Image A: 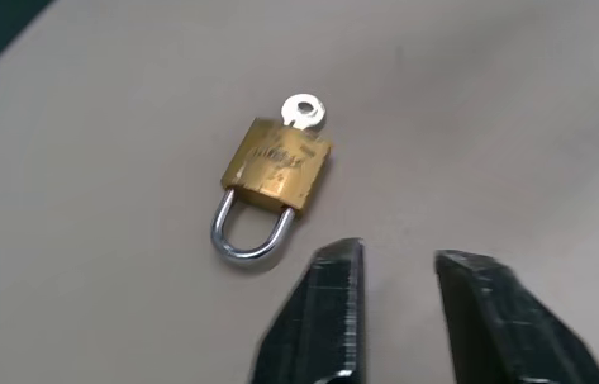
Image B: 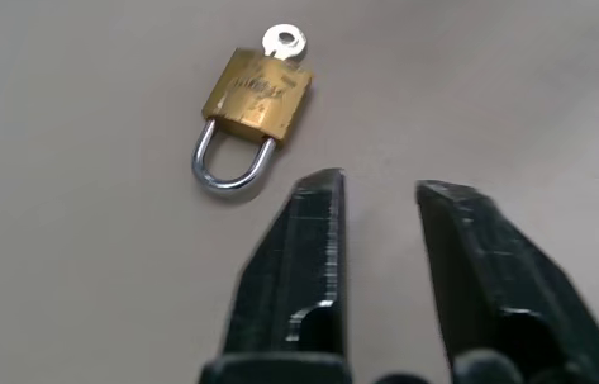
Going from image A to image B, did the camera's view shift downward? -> yes
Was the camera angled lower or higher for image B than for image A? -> lower
